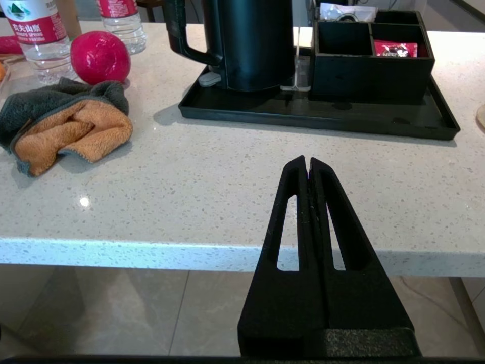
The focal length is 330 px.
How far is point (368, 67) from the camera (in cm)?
45.5
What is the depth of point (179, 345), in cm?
106.5
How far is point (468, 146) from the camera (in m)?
0.406
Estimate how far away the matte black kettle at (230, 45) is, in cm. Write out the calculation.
True size ≈ 16.6 cm
Opposite edges: (171, 45), (292, 45)
Size in the image = 292 - 171 = 121 px
Distance from the camera = focal length × true size / size in the image = 330 × 16.6 / 121 = 45.3 cm
